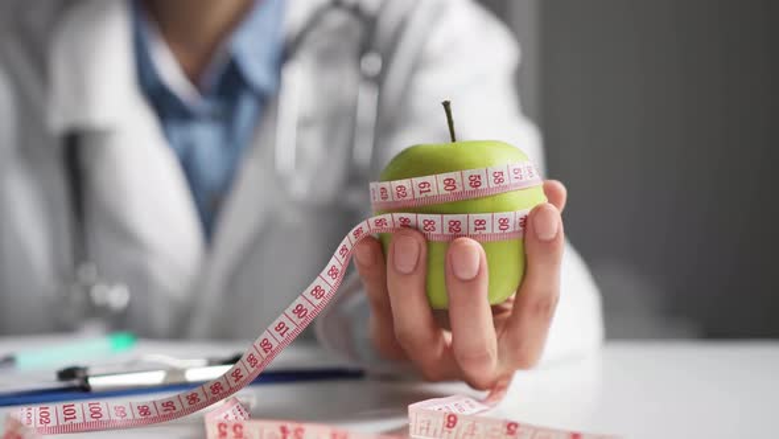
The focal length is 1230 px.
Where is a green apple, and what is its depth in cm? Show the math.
Location: (508, 201)
Endpoints: (442, 144), (501, 302)
Size in the image = √((501 - 442)² + (302 - 144)²) = 169 px
Actual size ≈ 6.8 cm
Distance = focal length · actual size / size in the image = 1230 · 6.8 / 169 = 49.5 cm
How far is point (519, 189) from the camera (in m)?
0.501
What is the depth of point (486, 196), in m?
0.494
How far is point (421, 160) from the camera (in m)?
0.502
